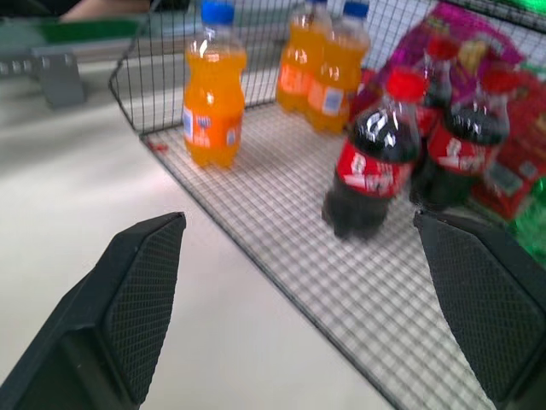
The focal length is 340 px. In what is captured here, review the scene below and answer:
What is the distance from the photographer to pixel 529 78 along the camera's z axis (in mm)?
359

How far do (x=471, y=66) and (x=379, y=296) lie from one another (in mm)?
300

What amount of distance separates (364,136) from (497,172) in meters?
0.20

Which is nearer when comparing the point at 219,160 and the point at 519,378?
the point at 519,378

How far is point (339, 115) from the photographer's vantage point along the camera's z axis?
46.3 cm

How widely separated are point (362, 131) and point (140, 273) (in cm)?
24.3

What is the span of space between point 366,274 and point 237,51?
24.1 centimetres

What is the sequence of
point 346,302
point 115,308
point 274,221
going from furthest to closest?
1. point 274,221
2. point 346,302
3. point 115,308

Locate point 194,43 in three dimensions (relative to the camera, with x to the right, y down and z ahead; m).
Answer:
(-0.068, -0.148, 0.307)

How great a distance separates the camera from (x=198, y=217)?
1.114 feet

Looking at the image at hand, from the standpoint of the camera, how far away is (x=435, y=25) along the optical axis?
434mm

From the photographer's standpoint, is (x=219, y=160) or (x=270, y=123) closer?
(x=219, y=160)

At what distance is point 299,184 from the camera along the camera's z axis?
398 mm

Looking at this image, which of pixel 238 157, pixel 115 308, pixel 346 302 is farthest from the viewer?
pixel 238 157

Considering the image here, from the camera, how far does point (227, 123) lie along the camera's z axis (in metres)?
0.34

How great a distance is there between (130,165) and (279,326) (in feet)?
0.81

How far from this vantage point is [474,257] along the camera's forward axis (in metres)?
0.07

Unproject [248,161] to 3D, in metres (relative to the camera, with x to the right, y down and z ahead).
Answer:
(-0.025, -0.054, 0.418)

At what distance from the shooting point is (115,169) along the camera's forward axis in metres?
0.38

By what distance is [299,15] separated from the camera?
437mm

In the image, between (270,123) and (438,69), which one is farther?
(270,123)

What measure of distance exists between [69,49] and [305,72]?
0.969ft

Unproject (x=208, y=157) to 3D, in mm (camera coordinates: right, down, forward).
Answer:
(-65, -51, 368)
